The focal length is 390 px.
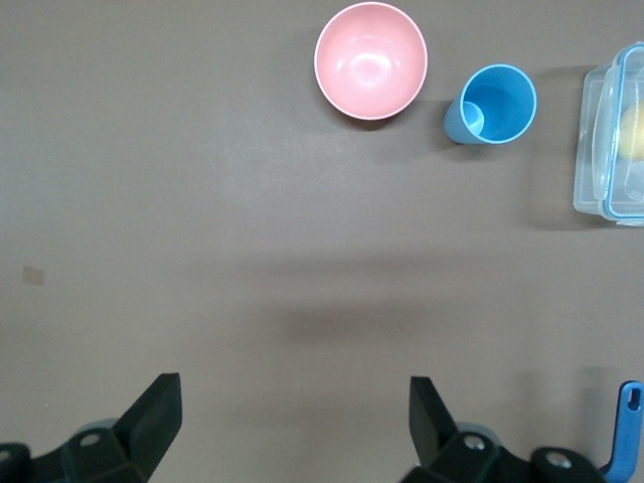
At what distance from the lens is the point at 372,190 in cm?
53.3

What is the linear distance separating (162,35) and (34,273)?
0.37 m

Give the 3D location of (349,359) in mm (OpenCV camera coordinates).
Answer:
(36, 168, 562)

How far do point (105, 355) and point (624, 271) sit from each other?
0.75 metres

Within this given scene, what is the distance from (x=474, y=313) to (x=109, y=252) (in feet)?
1.72

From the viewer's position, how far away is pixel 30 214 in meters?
0.54

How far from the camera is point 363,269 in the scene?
546 millimetres

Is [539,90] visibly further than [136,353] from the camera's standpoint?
No

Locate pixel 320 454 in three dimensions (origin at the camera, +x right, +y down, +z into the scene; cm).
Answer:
(-0.6, 31.7, 58.1)

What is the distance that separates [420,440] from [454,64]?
19.98 inches

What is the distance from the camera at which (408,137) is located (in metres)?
0.52

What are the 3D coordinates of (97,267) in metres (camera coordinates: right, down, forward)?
(-0.320, 0.034, 0.544)

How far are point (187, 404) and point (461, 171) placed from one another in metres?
0.51

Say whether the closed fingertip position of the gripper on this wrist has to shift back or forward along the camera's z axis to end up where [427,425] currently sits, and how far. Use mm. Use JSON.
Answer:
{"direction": "back", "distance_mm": 43}

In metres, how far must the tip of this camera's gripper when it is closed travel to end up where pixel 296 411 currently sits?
0.45

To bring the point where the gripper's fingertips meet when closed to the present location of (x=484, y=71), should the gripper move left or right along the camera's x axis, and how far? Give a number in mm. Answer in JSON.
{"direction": "right", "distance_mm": 183}

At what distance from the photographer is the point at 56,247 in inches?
21.28

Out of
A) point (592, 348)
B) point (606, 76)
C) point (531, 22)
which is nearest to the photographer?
point (606, 76)

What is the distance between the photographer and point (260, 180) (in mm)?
530

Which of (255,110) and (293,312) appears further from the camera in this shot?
(293,312)

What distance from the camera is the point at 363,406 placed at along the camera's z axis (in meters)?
0.57

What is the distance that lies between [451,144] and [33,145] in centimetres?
56.6

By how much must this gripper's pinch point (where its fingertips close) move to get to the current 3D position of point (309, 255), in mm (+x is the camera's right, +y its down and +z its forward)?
(-10, -43, 379)

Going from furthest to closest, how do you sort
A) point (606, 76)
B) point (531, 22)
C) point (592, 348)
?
point (592, 348) > point (531, 22) > point (606, 76)

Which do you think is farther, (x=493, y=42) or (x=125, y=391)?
(x=125, y=391)

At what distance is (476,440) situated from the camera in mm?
103

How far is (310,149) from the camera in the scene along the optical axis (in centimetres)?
52.5
